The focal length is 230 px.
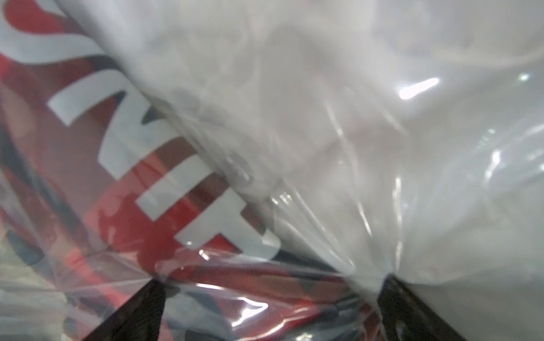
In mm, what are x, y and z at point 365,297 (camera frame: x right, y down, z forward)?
(39, 49, 96)

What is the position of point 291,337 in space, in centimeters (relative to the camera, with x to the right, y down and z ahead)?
(0.8, 6.5, 9.6)

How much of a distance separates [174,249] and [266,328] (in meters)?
0.049

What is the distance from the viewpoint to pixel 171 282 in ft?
0.319

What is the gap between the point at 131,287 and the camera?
4.02 inches

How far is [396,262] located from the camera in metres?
0.095

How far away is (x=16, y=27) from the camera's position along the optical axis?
2.90 inches

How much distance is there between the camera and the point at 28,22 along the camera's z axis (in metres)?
0.075

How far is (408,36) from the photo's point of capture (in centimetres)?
6.5

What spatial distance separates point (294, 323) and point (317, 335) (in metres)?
0.012

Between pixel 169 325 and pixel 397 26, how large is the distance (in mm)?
136

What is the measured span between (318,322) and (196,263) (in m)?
0.055

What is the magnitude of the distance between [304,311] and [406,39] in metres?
0.095

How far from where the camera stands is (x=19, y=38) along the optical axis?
0.242 feet

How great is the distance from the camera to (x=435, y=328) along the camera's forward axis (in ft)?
0.226

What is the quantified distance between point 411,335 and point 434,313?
11mm

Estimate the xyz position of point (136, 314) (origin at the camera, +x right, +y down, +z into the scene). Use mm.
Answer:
(-45, 44, 77)

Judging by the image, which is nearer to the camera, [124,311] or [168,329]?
[124,311]

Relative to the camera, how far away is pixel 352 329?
0.315 ft
